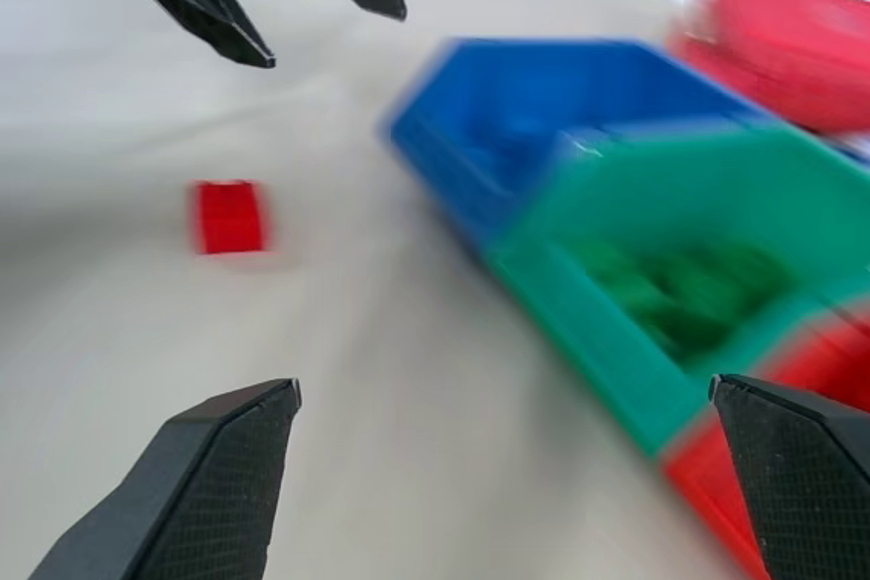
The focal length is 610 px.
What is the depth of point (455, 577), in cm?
19.3
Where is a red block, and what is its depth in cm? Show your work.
Position in the image: (229, 215)
Edge pixels: (193, 217), (263, 217)
Span in pixels = 263 - 193 = 70 px
Real span ≈ 3.0 cm
Depth = focal length · real span / span in pixels = 610 · 3.0 / 70 = 26.1 cm
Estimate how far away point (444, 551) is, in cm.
19.9
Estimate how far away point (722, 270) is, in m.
0.30
